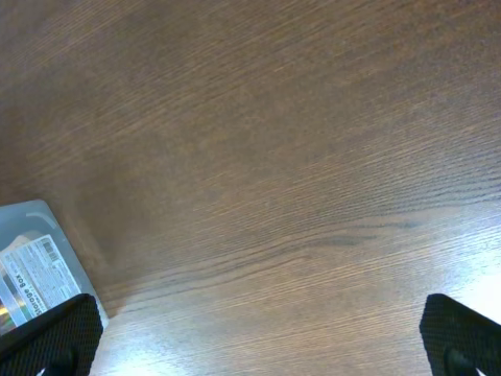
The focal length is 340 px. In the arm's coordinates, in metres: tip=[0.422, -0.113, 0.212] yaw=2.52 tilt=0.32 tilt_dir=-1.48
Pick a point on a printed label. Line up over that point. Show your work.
Printed label: at (38, 272)
Spot straight below the gripper: (309, 180)
Gap right in the picture ≈ -0.248 m
Gap up in the picture ≈ -0.089 m
Picture right, in the arm's axes = (cos(yaw), sin(yaw)) = (cos(2.52), sin(2.52)) = (-0.813, 0.582)
Picture up, in the arm's axes = (-sin(yaw), cos(yaw)) = (-0.582, -0.813)
Move = gap right * picture right + gap up * picture up = -0.248 * (-0.813, 0.582) + (-0.089) * (-0.582, -0.813) = (0.253, -0.072) m
New position = tip + move = (0.422, -0.113) + (0.253, -0.072) = (0.675, -0.185) m
Distance to move = sqrt(0.253^2 + (-0.072)^2) = 0.263 m
Lined up before moving (within 0.02 m)? 0.263 >= 0.02, so no
